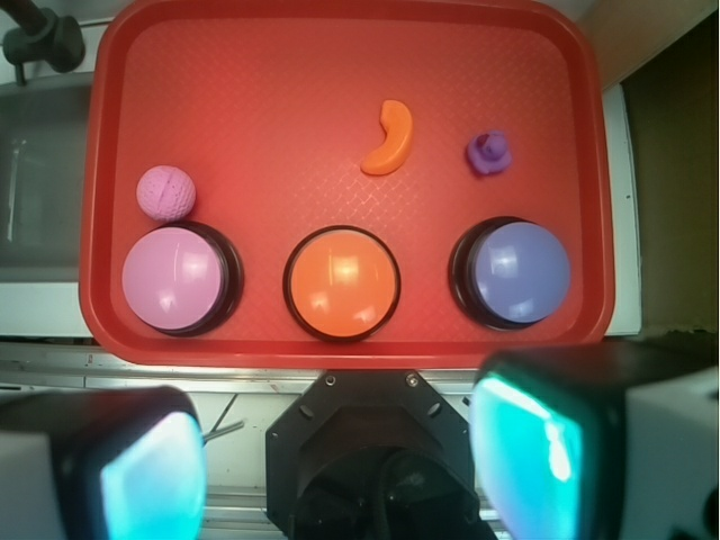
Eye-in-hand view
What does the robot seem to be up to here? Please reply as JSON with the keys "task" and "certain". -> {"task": "possibly pressing buttons or matching small objects to buttons by colour", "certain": false}
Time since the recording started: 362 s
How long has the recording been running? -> 362 seconds
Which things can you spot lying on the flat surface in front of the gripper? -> three round buttons, a textured ball, a curved orange piece, a small purple object
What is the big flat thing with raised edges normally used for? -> It is a tray, normally used for carrying or holding items such as food and dishes.
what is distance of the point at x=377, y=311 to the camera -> Estimated at 25.2 cm.
